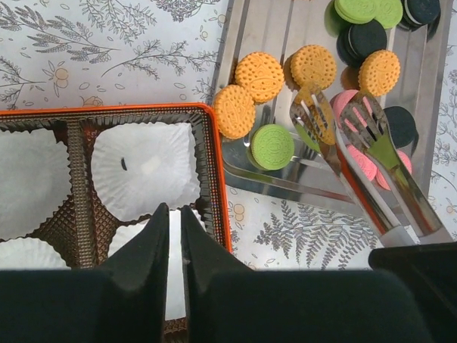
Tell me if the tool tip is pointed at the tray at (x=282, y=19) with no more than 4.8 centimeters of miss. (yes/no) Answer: no
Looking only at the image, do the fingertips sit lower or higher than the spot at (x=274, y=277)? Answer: higher
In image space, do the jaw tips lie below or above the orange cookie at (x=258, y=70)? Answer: below
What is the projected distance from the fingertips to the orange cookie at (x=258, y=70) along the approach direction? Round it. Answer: 19 centimeters
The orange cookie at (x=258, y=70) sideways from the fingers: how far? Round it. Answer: right by 8 centimeters
